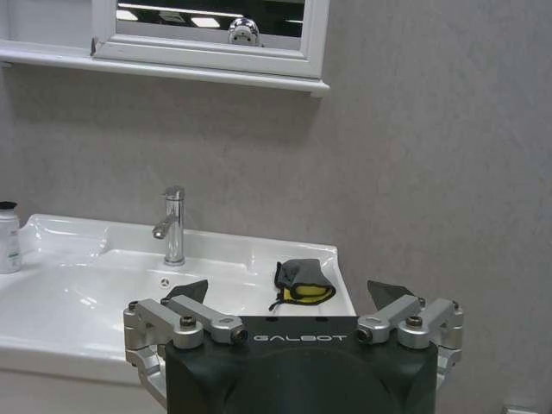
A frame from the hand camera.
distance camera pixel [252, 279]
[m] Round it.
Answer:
0.80 m
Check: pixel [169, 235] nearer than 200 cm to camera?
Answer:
Yes
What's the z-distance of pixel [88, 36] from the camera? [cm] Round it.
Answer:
79 cm
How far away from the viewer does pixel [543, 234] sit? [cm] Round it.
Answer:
84 cm
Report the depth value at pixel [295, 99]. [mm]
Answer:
800 mm
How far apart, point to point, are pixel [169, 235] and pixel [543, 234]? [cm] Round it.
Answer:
94 cm
